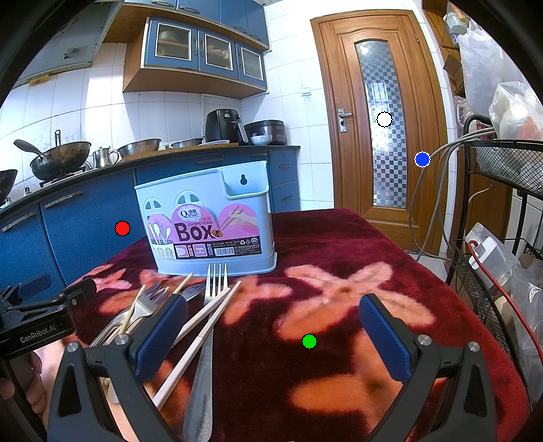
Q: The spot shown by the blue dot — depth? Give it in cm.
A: 107.3 cm
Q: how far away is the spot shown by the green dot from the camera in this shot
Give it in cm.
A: 14.7 cm
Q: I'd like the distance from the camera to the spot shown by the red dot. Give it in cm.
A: 60.2 cm
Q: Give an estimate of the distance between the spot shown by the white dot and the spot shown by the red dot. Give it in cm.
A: 160.7 cm
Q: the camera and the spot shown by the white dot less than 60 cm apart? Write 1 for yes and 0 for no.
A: 0
